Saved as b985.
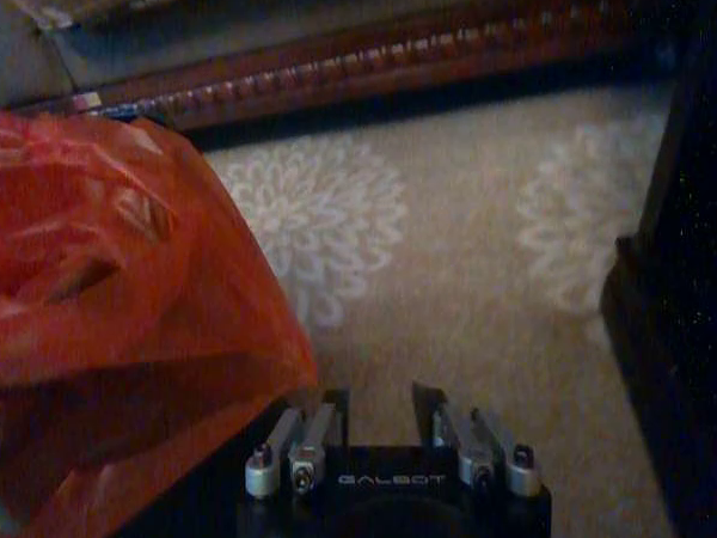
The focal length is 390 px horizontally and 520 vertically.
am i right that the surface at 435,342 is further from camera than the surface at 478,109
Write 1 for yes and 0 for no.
0
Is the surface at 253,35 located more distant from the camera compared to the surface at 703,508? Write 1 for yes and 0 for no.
1
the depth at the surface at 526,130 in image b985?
From where the picture was taken, the surface at 526,130 in image b985 is about 65.9 centimeters away.
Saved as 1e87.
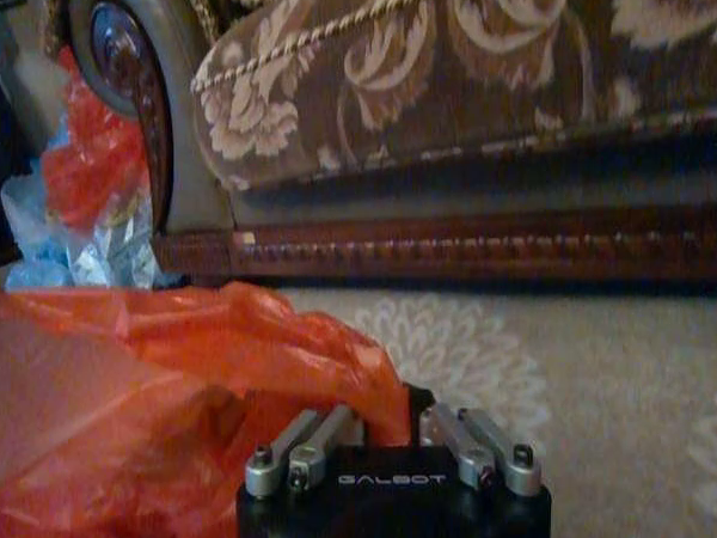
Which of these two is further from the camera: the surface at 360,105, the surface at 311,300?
Between the surface at 360,105 and the surface at 311,300, the object deeper in the scene is the surface at 311,300.
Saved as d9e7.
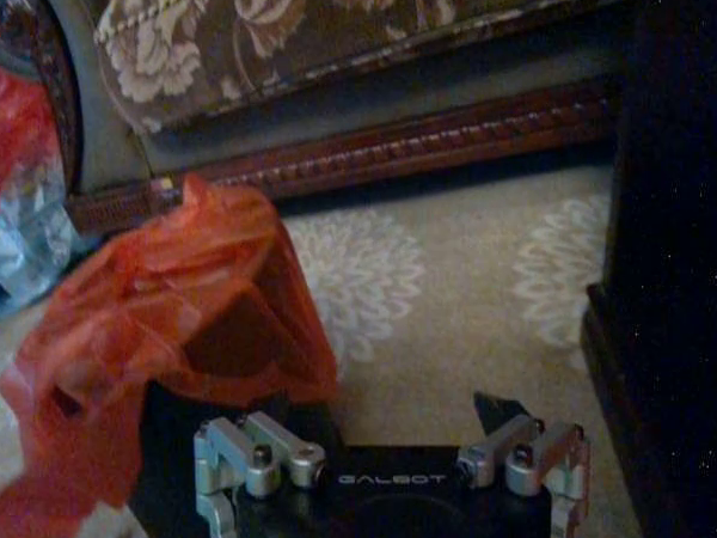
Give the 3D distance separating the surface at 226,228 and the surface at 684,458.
The distance from the surface at 226,228 to the surface at 684,458 is 42.3 centimeters.
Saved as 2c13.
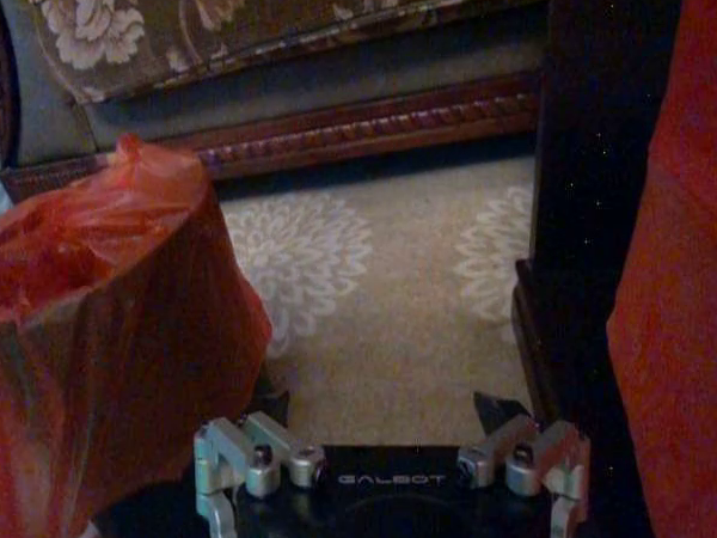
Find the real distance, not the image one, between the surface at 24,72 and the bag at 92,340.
The bag at 92,340 lies at a distance from the surface at 24,72 of about 83.2 centimeters.
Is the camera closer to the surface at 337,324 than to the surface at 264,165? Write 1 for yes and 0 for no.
1
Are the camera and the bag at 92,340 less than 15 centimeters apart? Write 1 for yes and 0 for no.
0
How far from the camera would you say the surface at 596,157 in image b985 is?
Measured from the camera, the surface at 596,157 in image b985 is 58.0 centimeters away.
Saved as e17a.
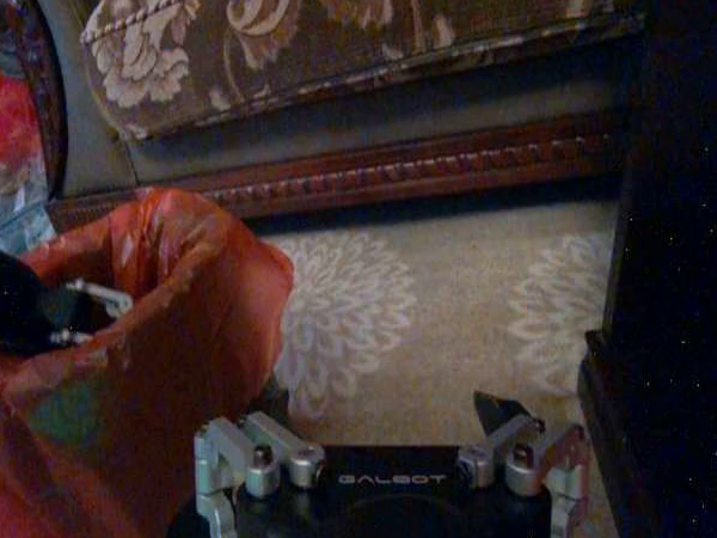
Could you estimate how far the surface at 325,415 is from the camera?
By my estimate, the surface at 325,415 is 55.6 centimeters from the camera.
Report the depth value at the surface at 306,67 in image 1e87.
Seen from the camera, the surface at 306,67 in image 1e87 lies at a depth of 58.5 centimeters.
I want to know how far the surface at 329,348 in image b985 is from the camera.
From the lens, the surface at 329,348 in image b985 is about 47.5 centimeters away.
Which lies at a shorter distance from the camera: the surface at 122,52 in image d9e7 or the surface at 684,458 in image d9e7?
Depth-wise, of the surface at 122,52 in image d9e7 and the surface at 684,458 in image d9e7, the nearer is the surface at 684,458 in image d9e7.
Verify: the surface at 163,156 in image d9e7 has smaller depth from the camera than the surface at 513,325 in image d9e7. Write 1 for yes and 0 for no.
0
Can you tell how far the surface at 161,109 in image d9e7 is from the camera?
Relative to the camera, the surface at 161,109 in image d9e7 sits at a depth of 75.9 centimeters.
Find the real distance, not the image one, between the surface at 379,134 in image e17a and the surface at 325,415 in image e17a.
In the real scene, the surface at 379,134 in image e17a and the surface at 325,415 in image e17a are separated by 41.9 centimeters, point to point.
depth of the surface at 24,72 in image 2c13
The distance from the camera to the surface at 24,72 in image 2c13 comes out to 82.3 centimeters.
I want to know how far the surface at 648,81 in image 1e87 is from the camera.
The surface at 648,81 in image 1e87 is at a depth of 43.0 centimeters.
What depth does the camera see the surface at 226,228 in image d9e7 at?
Along the camera's viewing axis, the surface at 226,228 in image d9e7 is 36.3 centimeters out.
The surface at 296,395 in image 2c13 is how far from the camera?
The surface at 296,395 in image 2c13 appears at a camera distance of 54.3 centimeters.
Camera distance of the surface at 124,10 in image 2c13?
The surface at 124,10 in image 2c13 is at a depth of 68.2 centimeters.
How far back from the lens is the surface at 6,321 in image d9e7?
The picture puts the surface at 6,321 in image d9e7 at a depth of 99.2 centimeters.
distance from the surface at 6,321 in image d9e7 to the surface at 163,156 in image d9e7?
The Euclidean distance from the surface at 6,321 in image d9e7 to the surface at 163,156 in image d9e7 measures 54.8 centimeters.
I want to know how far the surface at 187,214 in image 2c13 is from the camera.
The z-distance from the camera to the surface at 187,214 in image 2c13 is 33.6 centimeters.
